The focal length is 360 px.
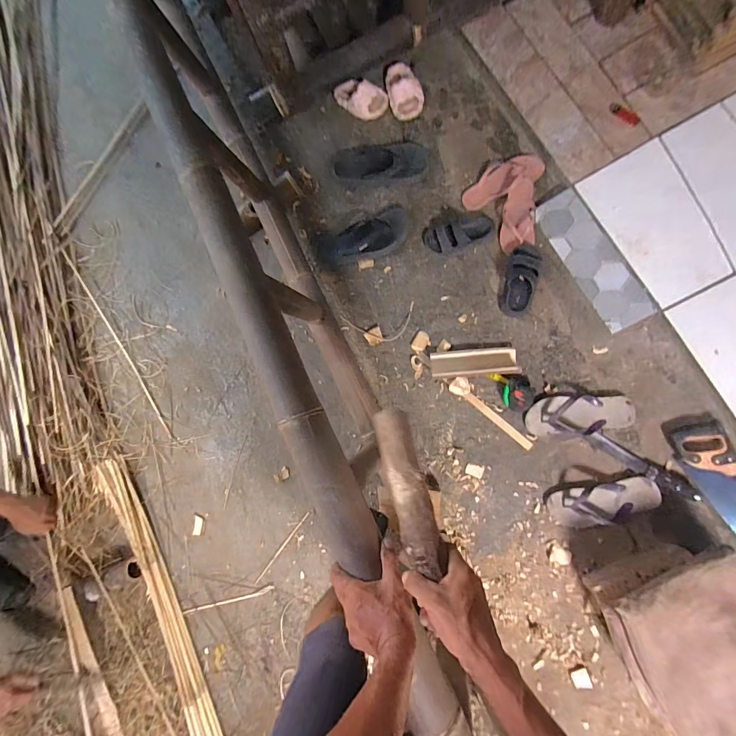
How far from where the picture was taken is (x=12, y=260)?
3.910 feet

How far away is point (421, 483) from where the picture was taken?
1.617 feet

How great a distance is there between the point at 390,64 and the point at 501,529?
1.389m

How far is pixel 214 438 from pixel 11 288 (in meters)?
0.850

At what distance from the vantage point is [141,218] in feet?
4.004

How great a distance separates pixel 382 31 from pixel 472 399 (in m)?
1.074

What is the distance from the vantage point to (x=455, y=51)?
1.047 metres

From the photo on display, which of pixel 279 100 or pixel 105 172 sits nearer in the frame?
pixel 279 100

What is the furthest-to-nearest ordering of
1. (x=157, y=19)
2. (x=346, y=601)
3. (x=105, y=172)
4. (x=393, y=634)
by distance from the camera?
(x=105, y=172) > (x=157, y=19) > (x=346, y=601) > (x=393, y=634)

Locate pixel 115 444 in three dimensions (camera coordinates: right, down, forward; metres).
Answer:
(-0.816, 0.246, 1.156)

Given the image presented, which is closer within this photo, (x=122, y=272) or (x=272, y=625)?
(x=272, y=625)

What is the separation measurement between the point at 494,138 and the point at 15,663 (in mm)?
2215

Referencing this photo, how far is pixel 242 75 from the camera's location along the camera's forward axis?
4.003 feet

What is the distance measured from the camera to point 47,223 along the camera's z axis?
4.009 feet

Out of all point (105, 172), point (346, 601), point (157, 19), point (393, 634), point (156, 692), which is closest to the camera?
point (393, 634)

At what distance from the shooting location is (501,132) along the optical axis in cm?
101.9

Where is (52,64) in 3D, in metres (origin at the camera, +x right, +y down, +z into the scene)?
(-1.120, -1.077, 1.270)

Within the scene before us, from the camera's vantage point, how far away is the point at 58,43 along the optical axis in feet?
4.172

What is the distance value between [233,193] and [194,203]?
23.42 inches

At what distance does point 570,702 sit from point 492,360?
859mm

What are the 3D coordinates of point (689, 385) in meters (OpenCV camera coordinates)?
(0.780, 0.042, 0.869)

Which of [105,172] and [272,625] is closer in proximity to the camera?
[272,625]

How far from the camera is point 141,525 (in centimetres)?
112.0
